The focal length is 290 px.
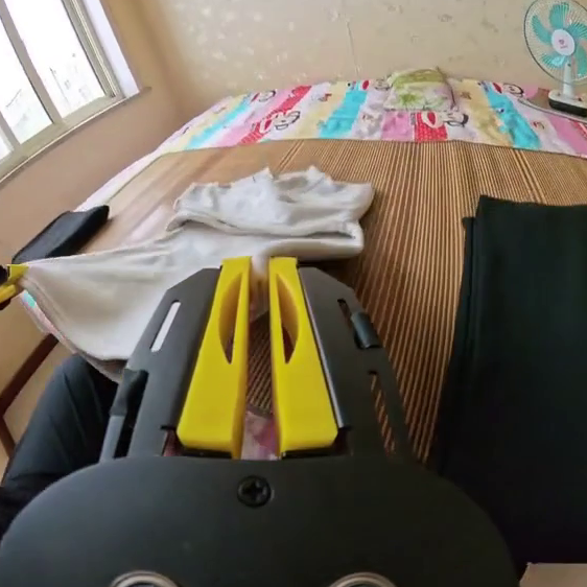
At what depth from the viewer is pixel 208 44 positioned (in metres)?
1.37

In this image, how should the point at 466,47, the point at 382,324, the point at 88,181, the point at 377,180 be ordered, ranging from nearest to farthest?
the point at 382,324 → the point at 377,180 → the point at 466,47 → the point at 88,181

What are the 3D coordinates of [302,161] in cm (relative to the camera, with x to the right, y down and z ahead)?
(3.5, -39.9, 83.7)

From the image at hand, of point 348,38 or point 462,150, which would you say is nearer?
point 462,150

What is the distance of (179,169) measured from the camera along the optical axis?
3.372ft

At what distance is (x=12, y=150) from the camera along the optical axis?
103.0 centimetres

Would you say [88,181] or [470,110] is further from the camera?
[88,181]

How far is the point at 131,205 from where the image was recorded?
0.93 m

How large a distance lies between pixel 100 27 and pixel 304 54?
1399 mm

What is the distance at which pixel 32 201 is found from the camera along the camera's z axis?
114.6 centimetres

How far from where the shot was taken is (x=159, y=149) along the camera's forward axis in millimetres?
1265

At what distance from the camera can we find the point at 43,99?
108.7 centimetres

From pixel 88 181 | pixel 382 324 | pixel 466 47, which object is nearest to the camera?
pixel 382 324

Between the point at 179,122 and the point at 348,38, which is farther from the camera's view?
the point at 179,122

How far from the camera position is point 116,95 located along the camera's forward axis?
1.48m

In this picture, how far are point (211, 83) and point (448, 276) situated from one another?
1.95 meters

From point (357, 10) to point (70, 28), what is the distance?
1835 mm

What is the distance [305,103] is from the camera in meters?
1.21

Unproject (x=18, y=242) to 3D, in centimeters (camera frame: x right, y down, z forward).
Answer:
(-149.6, -24.7, 112.9)

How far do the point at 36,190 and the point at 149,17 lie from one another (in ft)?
4.67

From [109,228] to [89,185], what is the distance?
91.8 cm

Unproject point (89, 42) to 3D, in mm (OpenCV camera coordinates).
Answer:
(-1320, -1681, 1176)

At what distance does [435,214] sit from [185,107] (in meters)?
2.04
